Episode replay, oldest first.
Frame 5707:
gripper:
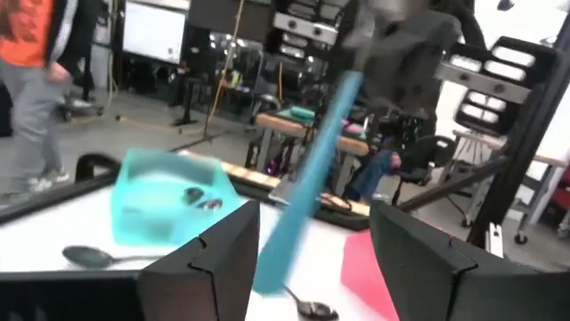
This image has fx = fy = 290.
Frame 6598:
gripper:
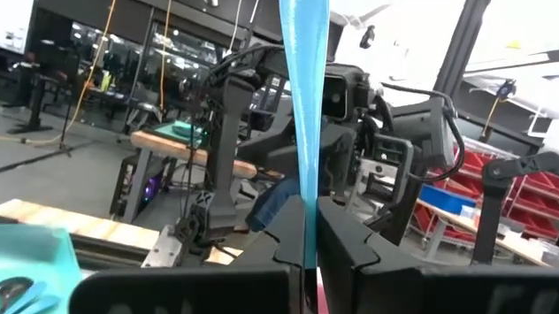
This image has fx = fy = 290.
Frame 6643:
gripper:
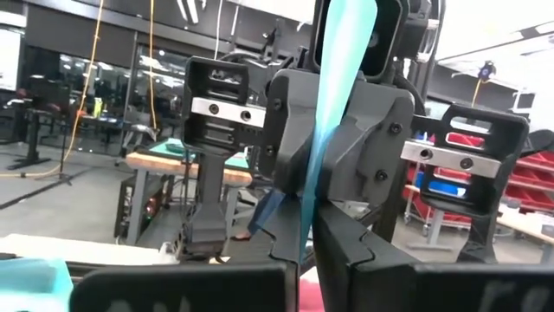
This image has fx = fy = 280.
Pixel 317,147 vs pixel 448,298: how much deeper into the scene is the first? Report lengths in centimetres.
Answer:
6
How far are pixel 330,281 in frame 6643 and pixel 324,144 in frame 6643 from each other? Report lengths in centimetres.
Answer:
5
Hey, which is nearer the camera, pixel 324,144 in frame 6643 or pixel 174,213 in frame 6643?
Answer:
pixel 324,144 in frame 6643
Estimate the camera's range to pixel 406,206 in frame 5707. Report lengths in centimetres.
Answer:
59
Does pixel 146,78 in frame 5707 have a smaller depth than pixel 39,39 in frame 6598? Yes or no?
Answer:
no
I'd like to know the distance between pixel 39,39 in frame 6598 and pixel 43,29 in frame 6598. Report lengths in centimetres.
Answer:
14
